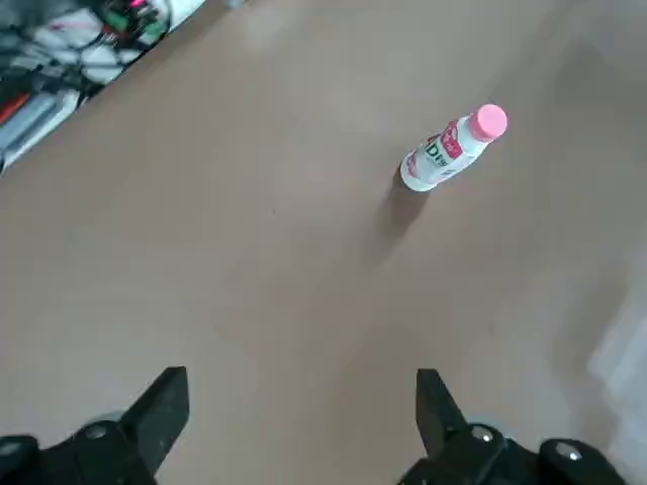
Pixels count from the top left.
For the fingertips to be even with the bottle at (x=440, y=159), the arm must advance 15.3 inches.
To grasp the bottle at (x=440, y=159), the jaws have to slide right.
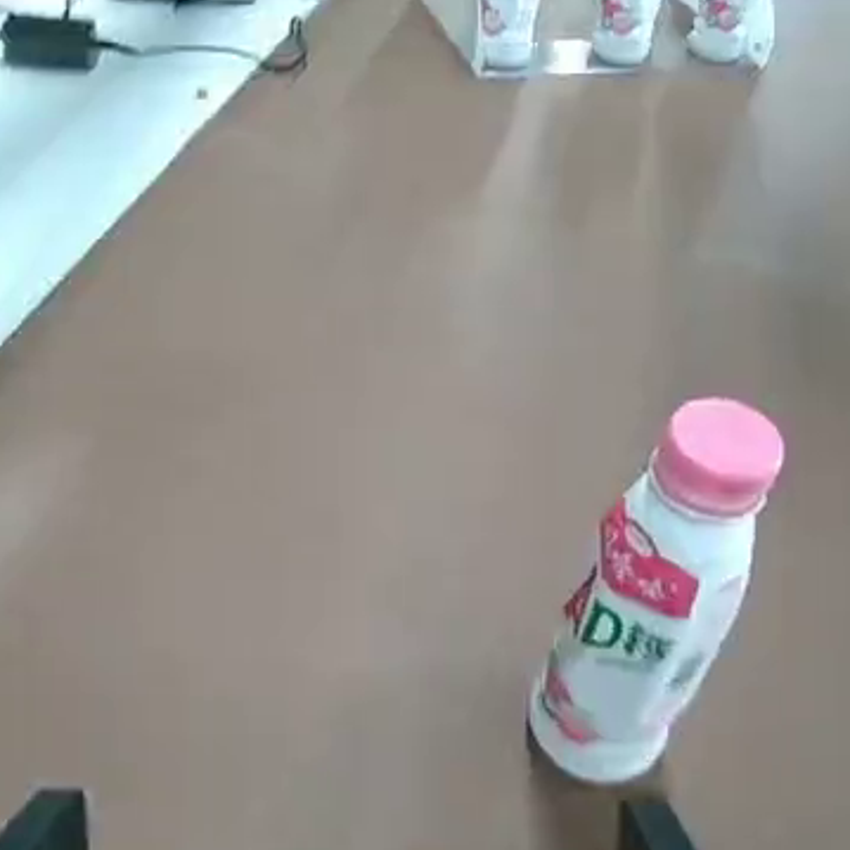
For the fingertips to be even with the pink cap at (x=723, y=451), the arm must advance 6.2 inches.
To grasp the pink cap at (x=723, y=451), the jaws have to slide right.
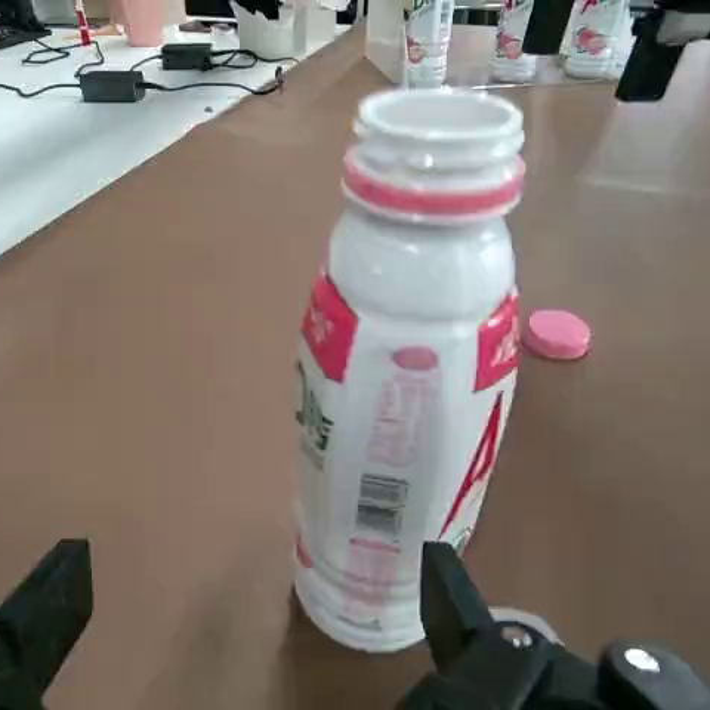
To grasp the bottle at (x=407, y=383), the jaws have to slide right.
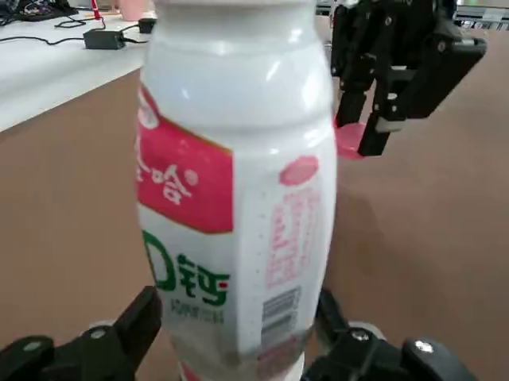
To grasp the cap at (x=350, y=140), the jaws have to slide right.
